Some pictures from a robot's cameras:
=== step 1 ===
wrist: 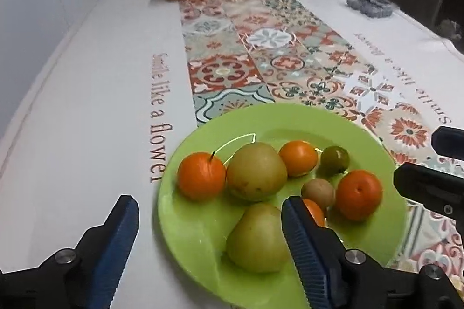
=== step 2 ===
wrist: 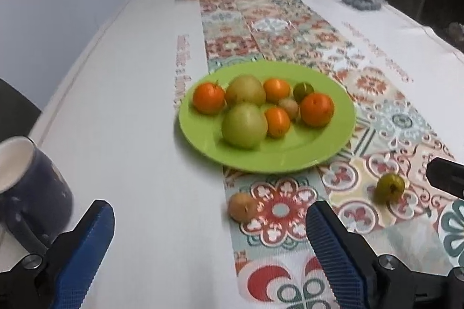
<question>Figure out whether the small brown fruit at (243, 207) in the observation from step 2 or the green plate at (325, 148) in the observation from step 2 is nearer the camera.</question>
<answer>small brown fruit</answer>
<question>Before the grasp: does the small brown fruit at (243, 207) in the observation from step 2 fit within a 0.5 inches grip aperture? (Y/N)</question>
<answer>N</answer>
